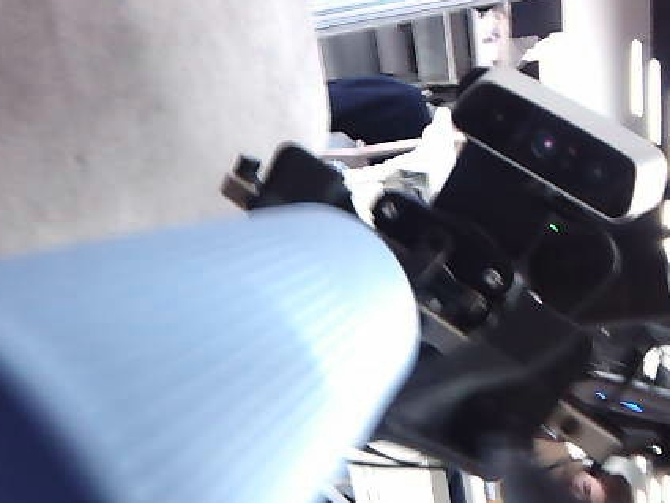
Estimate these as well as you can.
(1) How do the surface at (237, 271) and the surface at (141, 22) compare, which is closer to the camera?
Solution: The surface at (237, 271).
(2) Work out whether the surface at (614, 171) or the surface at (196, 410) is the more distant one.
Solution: The surface at (614, 171).
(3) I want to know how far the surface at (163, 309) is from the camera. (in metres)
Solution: 0.102 meters.
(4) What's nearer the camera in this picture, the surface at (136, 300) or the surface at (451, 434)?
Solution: The surface at (136, 300).
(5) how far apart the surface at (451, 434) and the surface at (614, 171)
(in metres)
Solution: 0.104 meters.
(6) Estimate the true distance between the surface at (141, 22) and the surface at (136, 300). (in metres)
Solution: 0.400 meters.
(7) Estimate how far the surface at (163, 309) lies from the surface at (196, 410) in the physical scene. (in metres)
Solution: 0.017 meters.
